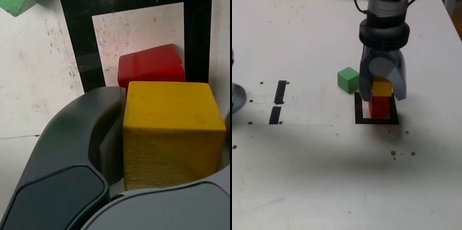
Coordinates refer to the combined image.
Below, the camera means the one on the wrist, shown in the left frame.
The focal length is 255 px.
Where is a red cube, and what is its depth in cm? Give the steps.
Pixel: (151, 67)
Edges: (117, 71), (181, 62)
Apparent size = √((181 − 117)² + (71 − 62)²) = 65 px
Actual size ≈ 3.8 cm
Distance = focal length × actual size / apparent size = 255 × 3.8 / 65 = 14.9 cm
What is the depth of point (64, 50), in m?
0.178
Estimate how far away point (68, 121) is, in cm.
9.3
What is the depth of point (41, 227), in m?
0.061
